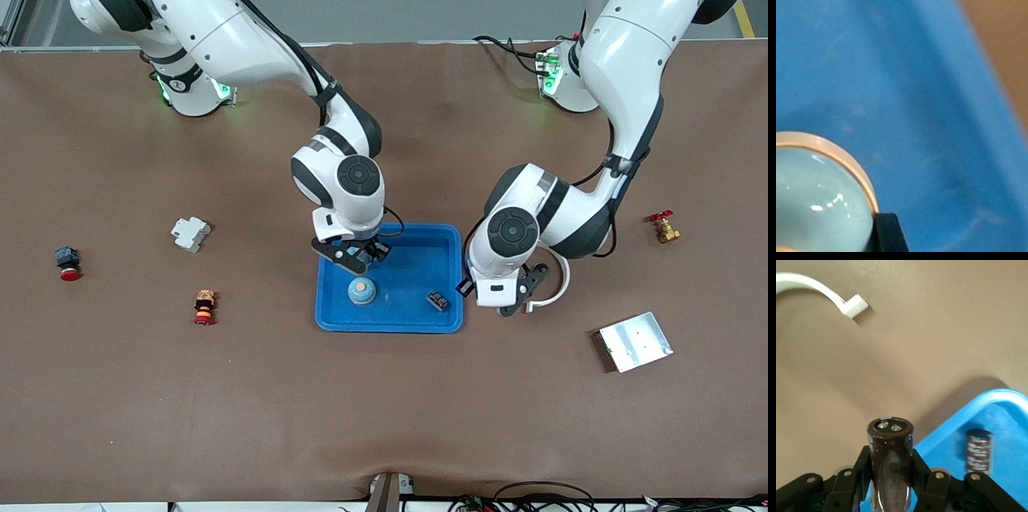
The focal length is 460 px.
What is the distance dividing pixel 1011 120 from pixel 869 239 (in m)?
0.077

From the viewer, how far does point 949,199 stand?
22.5 centimetres

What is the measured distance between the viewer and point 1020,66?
22.3cm

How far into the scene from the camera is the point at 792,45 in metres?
0.194

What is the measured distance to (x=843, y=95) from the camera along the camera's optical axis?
20.4 cm

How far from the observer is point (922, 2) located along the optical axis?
172 mm

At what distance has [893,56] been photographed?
0.204 meters

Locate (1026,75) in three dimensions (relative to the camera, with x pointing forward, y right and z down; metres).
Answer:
(0.225, 0.056, -0.024)

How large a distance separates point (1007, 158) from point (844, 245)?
0.082 meters

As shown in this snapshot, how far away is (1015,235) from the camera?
0.208 m

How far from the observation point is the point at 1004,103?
0.188 m

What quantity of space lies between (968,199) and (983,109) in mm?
55

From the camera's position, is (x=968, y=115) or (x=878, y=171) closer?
(x=968, y=115)

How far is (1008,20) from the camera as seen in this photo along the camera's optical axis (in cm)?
21.7

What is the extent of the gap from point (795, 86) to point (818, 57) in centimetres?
1.6

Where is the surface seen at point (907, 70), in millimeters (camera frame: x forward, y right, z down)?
(205, 2, -24)

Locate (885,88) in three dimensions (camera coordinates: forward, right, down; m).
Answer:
(0.207, -0.008, -0.017)

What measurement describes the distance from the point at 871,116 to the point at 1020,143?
2.42 inches
